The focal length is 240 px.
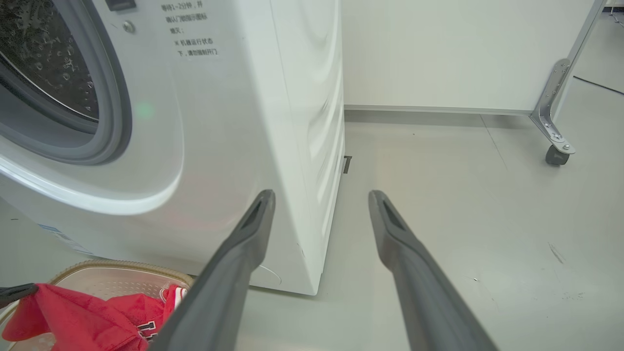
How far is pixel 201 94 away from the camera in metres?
0.184

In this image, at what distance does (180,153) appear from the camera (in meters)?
0.243

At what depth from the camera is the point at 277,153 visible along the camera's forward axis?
0.218 m

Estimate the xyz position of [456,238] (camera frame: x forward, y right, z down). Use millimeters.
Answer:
(532, 333, 105)

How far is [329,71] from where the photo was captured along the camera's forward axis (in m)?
0.428

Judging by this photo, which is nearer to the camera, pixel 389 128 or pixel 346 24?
pixel 346 24

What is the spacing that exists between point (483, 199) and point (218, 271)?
70.9 centimetres

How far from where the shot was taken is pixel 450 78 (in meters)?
0.707

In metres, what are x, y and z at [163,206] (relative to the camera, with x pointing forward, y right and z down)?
(0.313, -0.189, 0.020)

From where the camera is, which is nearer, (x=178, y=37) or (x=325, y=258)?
(x=178, y=37)

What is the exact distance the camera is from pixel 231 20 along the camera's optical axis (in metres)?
0.145

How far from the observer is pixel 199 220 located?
0.320m

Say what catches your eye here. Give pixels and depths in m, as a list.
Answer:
- caster (555,156): 0.627 m

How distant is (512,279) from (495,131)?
548mm

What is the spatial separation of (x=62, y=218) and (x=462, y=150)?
993 mm

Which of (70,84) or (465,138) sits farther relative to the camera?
(465,138)

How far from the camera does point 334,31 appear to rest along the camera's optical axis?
1.488ft

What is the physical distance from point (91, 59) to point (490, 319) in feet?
2.122
